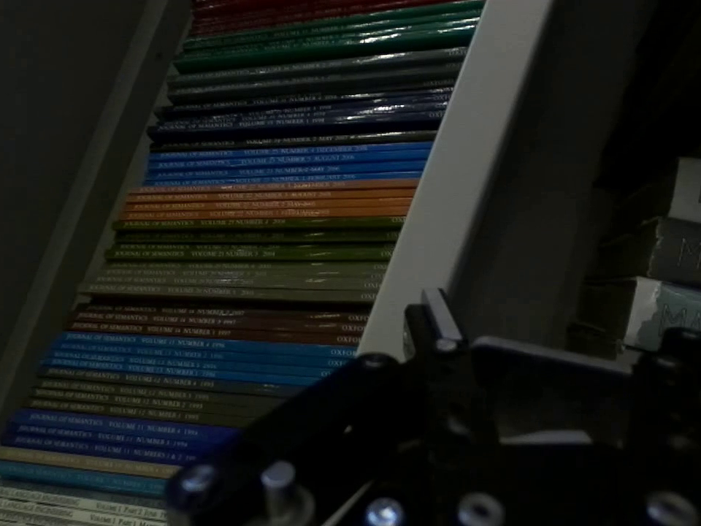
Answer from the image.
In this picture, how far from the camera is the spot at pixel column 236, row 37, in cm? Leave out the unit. 36
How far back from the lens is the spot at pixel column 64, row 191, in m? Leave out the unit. 0.52
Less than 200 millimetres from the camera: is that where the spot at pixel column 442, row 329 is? yes
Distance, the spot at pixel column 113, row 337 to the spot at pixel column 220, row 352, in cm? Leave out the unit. 8
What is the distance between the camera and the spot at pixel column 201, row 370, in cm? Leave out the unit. 32
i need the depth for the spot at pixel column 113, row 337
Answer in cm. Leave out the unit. 35
